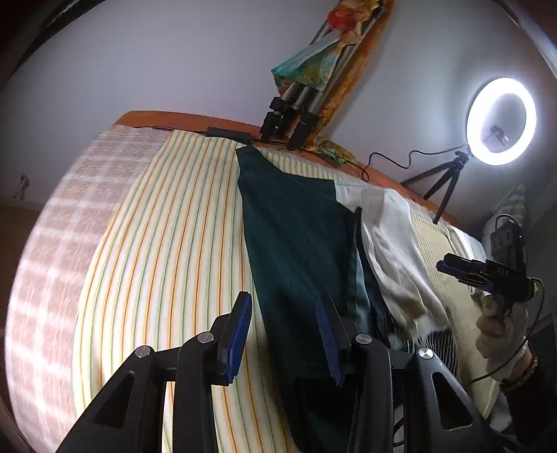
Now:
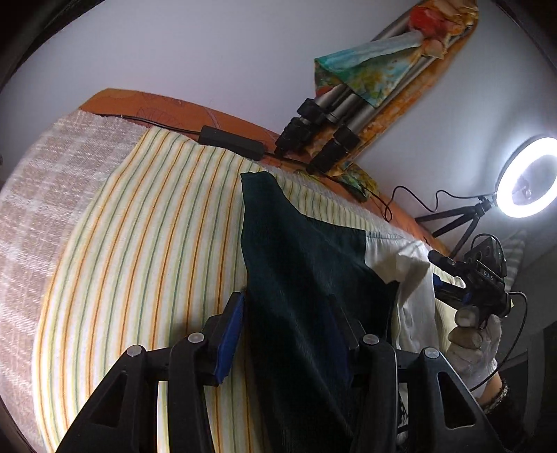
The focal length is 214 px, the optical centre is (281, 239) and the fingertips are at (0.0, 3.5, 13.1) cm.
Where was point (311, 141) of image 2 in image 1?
[288, 128]
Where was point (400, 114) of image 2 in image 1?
[348, 92]
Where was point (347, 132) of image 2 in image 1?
[309, 115]
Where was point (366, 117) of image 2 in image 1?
[319, 100]
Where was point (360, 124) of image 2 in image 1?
[316, 107]
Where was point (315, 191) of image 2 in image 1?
[292, 158]
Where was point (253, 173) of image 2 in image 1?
[243, 147]
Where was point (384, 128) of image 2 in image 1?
[338, 106]
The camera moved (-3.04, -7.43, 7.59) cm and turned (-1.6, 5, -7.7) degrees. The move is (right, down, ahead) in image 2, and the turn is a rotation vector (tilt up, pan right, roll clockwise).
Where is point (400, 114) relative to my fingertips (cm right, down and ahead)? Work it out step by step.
Match in image 1: (348, 92)
Lens distortion: too large to triangulate
Estimated depth ≈ 19.4 cm
Right of the camera ≈ 14.2 cm
Down from the camera ≈ -14.9 cm
From the fingertips = (right, down, depth) − fingertips = (14.2, -14.9, 19.4) − (0.0, 3.5, 13.1) = (14.2, -18.4, 6.3) cm
Between the fingers? no
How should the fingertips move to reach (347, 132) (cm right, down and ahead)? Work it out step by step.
Match in image 1: (309, 115)
Lens distortion: significant, but it mostly cancels in the depth
Corrected for the turn = (309, 115) rotated by (1.6, -5, 7.7) degrees = (307, 112)
Parallax in x = 307 − 347 = -40 px
Pixels from centre = 307 − 281 = 26 px
Depth = (focal length × move right − pixels from centre × move ahead) / parallax = (214 × (-3.04) − 26 × 7.59) / (-40) = (-650.56 − 197.34) / (-40) = -847.9 / (-40) = 21.2 cm
Right of the camera ≈ 7.4 cm
Down from the camera ≈ -12.0 cm
From the fingertips = (right, down, depth) − fingertips = (7.4, -12.0, 21.2) − (0.0, 3.5, 13.1) = (7.4, -15.5, 8.1) cm
Between the fingers? no
